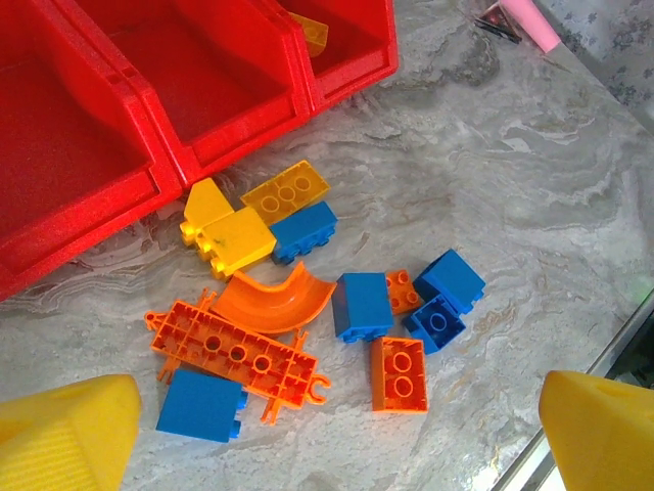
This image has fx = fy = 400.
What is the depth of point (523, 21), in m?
0.526
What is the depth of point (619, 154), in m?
0.487
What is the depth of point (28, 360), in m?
0.228
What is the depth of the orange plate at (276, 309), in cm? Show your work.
Real span: about 5.9 cm
Edges: (235, 272), (309, 321)
Apparent span = sqrt((309 - 235)^2 + (321 - 272)^2) = 89 px
Depth = focal length * real span / apparent span = 400 * 5.9 / 89 = 26.5 cm
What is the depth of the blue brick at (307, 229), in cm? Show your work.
Real span: about 4.9 cm
Edges: (275, 247), (334, 215)
Apparent span = sqrt((334 - 275)^2 + (247 - 215)^2) = 67 px
Depth = focal length * real span / apparent span = 400 * 4.9 / 67 = 29.3 cm
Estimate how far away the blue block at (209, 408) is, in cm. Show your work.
Real span: about 3.8 cm
Edges: (165, 399), (235, 414)
Apparent span = sqrt((235 - 165)^2 + (414 - 399)^2) = 72 px
Depth = focal length * real span / apparent span = 400 * 3.8 / 72 = 21.1 cm
